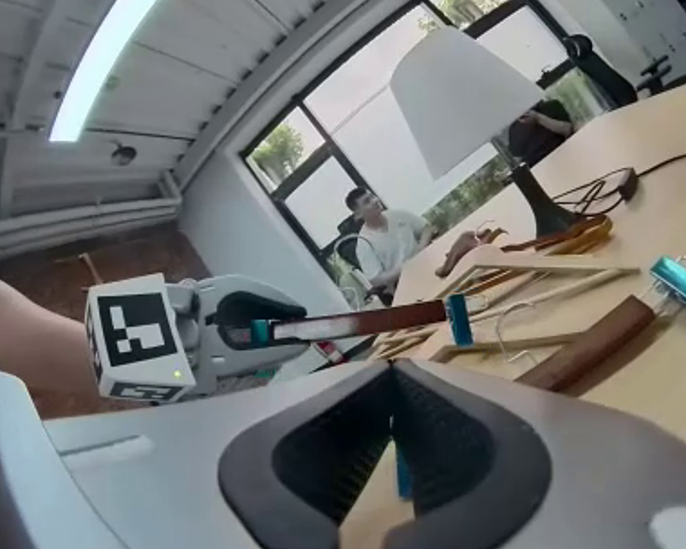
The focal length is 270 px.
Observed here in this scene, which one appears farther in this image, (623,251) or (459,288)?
(459,288)

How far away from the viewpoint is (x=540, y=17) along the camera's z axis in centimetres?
139.8

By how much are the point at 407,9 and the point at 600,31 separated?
1790 millimetres

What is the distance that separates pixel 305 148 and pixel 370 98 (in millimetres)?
839

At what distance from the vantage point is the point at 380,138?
236.7 cm

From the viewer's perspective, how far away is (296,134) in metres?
2.601

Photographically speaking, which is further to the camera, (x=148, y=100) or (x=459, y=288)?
(x=148, y=100)

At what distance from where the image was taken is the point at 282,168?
109.41 inches

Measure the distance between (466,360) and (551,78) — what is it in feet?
9.437

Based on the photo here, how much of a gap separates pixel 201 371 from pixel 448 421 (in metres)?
0.208

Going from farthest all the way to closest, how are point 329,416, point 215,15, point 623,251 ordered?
point 215,15 > point 623,251 > point 329,416

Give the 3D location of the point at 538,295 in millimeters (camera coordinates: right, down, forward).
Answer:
(218, 31, 262)

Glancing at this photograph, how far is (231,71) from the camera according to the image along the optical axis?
198.8cm

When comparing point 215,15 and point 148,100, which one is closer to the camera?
point 215,15

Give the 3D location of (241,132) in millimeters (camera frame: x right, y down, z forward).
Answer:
(-1077, -1380, 2487)

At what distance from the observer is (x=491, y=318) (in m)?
0.316

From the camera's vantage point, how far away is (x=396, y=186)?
246.9cm

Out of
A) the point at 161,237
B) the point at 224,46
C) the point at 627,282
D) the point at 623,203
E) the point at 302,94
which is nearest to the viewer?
the point at 627,282

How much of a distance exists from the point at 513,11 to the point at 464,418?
3.222 meters

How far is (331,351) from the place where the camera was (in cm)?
277.8

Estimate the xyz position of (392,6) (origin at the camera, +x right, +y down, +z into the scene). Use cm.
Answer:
(36.6, -247.4, 176.4)

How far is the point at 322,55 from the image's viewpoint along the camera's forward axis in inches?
79.82

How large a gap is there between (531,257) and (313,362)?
305.8cm
